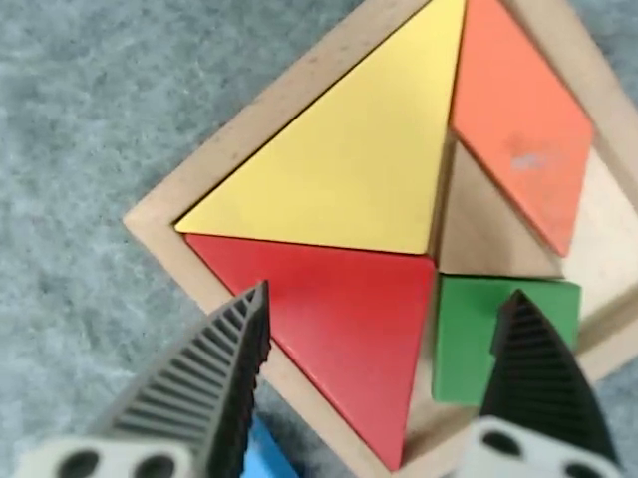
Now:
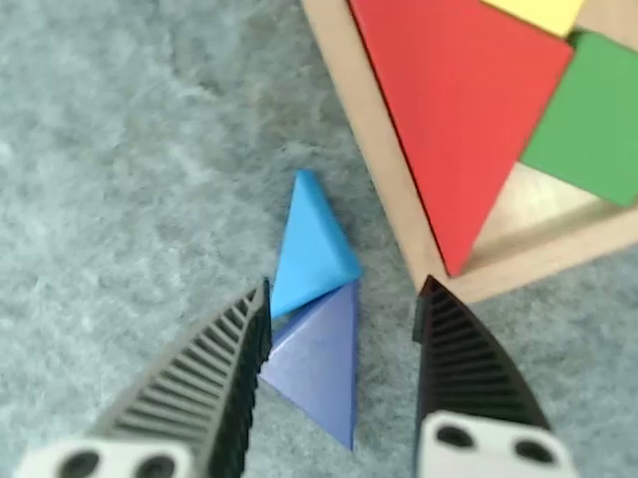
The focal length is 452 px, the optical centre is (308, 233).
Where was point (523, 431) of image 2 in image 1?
on the gripper
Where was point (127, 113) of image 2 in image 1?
[69, 396]
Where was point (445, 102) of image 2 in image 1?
[330, 332]
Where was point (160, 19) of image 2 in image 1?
[70, 326]
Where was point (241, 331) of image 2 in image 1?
on the gripper
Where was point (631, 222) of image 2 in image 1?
hidden
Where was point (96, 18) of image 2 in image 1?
[21, 337]
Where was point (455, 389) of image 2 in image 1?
on the gripper
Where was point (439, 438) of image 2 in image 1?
on the gripper
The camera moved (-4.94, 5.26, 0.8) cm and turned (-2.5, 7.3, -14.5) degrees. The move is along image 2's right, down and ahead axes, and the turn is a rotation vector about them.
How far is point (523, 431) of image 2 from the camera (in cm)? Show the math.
Match in image 1: it moves with the camera, so can't triangulate
Depth by eye ≈ 7.4 cm
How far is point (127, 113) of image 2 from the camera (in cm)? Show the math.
Match in image 1: (69, 396)
Lens distortion: small
Without the rotation = (69, 396) rotated by (2.5, -7.3, 14.5) degrees = (-41, 310)
Shift in y = 310 − 113 = 197 px
Pixels from centre = 310 − 233 = 77 px
Depth = (focal length × move down − pixels from centre × move ahead) / shift = (452 × 5.26 − 77 × 0.8) / 197 = (2377.52 − 61.6) / 197 = 2315.92 / 197 = 11.8 cm
